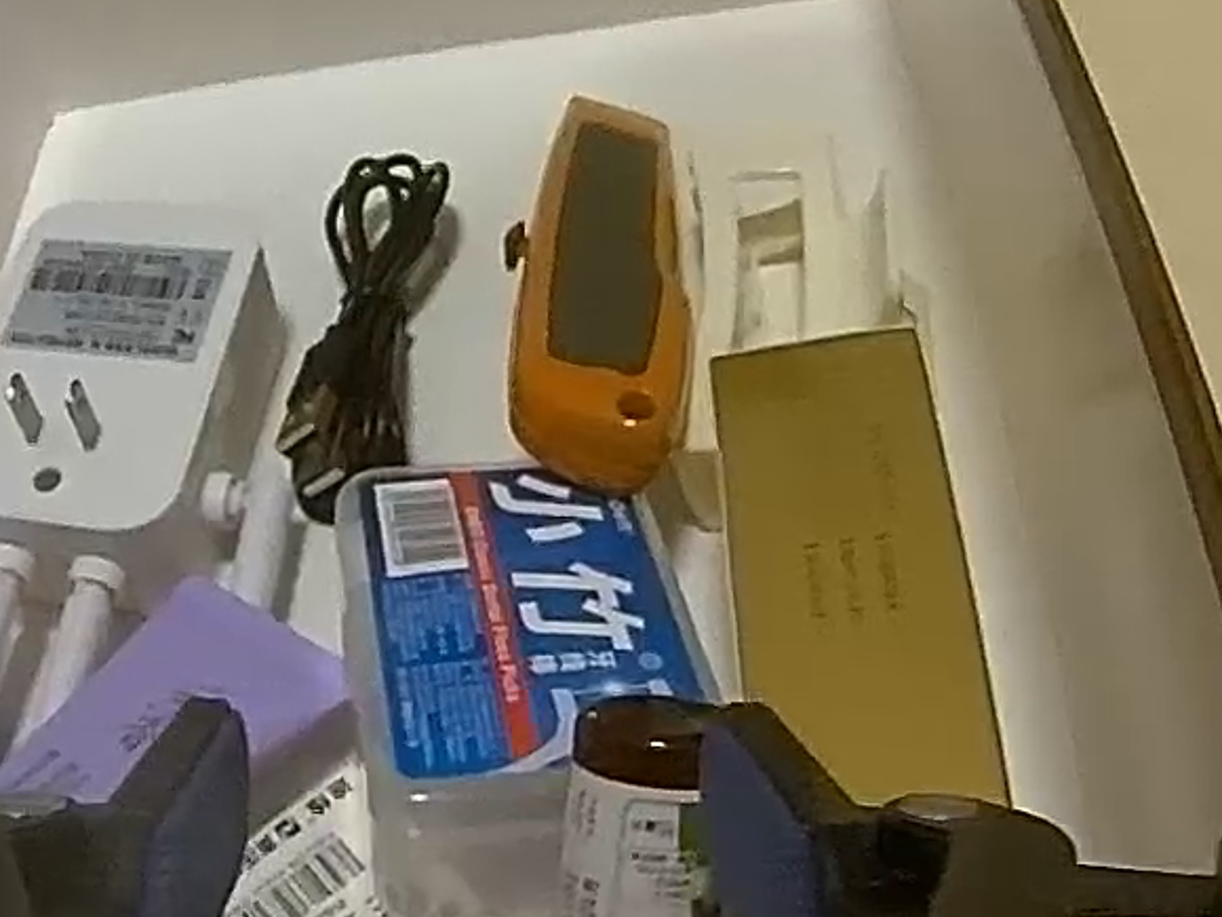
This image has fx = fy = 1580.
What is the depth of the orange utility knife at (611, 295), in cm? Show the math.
Real size ≈ 3.2 cm
Edge pixels: (516, 298), (684, 294)
Apparent size = √((684 - 516)² + (298 - 294)²) = 168 px
Depth = focal length × real size / apparent size = 1580 × 3.2 / 168 = 30.1 cm
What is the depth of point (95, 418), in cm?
31.2
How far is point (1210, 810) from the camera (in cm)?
15.7
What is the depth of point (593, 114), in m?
0.37
